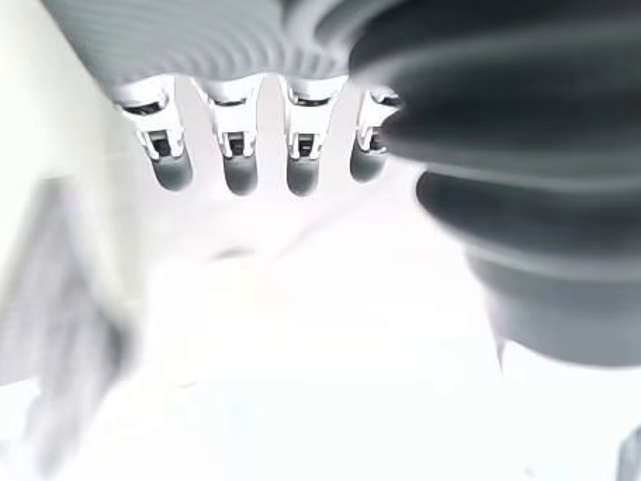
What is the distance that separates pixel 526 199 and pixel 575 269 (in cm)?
1.3

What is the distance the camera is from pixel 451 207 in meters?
0.075

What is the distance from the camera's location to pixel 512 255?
72mm

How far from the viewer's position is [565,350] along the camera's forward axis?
8.6cm

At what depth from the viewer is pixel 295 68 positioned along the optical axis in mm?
89

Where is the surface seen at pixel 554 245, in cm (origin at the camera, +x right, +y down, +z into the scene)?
(3.4, 0.1, 6.5)

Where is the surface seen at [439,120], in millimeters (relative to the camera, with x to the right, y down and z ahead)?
(17, -17, 64)

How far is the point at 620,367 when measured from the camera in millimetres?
92

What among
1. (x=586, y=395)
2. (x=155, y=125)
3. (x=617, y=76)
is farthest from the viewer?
(x=586, y=395)

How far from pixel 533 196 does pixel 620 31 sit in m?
0.023

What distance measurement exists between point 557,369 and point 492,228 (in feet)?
0.485

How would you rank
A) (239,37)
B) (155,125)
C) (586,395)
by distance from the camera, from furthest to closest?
(586,395) → (155,125) → (239,37)

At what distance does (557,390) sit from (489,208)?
0.174m

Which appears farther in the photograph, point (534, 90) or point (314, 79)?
point (314, 79)

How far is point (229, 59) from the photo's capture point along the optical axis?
83 mm

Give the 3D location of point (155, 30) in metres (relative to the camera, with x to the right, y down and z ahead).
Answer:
(-0.027, -0.034, 0.070)

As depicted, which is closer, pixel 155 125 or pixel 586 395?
pixel 155 125

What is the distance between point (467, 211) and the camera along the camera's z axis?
7.3cm

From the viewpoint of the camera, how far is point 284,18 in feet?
0.228

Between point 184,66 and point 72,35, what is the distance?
0.073ft

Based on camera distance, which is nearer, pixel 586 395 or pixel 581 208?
pixel 581 208

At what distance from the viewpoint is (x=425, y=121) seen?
0.215ft
